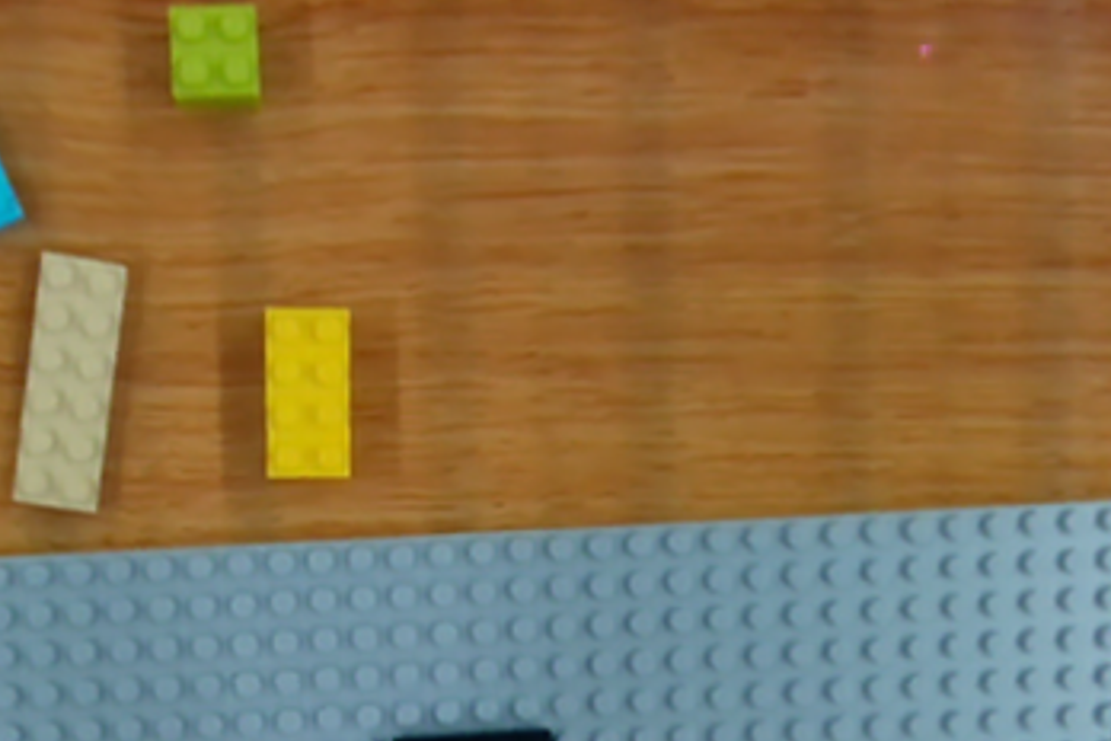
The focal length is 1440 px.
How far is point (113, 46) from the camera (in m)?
0.275
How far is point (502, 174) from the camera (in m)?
0.281
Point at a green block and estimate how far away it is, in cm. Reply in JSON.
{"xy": [212, 30], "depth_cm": 26.5}
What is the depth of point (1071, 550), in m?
0.292
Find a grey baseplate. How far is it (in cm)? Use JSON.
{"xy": [844, 672], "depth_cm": 29.3}
